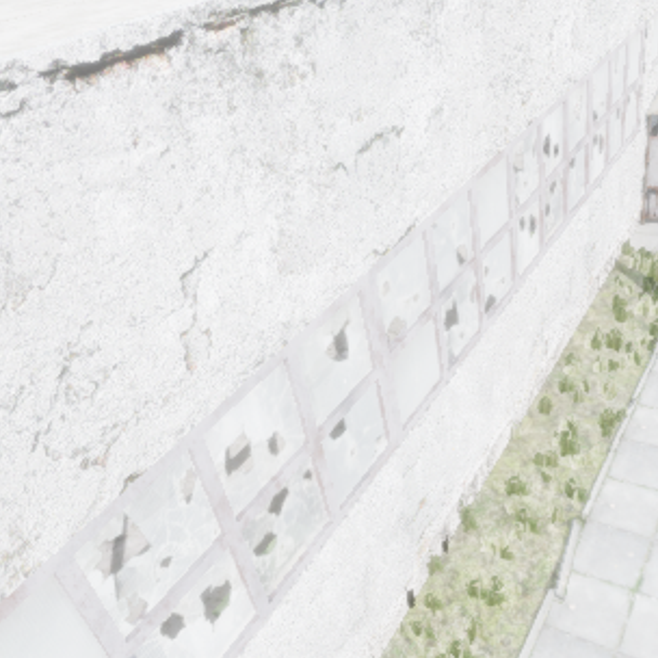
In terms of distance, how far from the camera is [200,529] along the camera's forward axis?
11.8m

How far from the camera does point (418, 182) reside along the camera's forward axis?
788 cm

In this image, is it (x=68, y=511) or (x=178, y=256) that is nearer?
(x=68, y=511)

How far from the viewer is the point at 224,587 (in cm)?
1060

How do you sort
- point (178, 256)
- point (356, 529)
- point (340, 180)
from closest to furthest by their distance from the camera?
point (178, 256), point (340, 180), point (356, 529)

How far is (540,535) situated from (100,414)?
7.63 meters

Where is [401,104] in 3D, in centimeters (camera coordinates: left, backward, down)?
(-80, -732, -233)

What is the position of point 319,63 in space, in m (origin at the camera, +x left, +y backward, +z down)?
(0.04, -6.13, -2.28)

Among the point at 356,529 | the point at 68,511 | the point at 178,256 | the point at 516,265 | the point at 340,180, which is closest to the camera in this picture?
the point at 68,511

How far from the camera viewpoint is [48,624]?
10.8 meters

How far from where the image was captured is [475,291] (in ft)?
32.8

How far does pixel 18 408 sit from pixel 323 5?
4.06 meters

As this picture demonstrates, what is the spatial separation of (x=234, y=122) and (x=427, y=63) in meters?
3.11

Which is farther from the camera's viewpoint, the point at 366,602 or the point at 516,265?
the point at 516,265

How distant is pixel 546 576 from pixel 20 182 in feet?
27.9

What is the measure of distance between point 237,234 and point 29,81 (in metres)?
1.89

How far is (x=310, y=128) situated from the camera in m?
6.18

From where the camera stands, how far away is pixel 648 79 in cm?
1608

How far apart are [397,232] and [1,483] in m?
4.72

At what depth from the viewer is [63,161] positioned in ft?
14.4

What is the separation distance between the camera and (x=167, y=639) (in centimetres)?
1005

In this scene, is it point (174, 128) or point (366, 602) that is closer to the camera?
point (174, 128)

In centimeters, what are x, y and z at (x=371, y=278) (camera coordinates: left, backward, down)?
(-49, -746, -53)
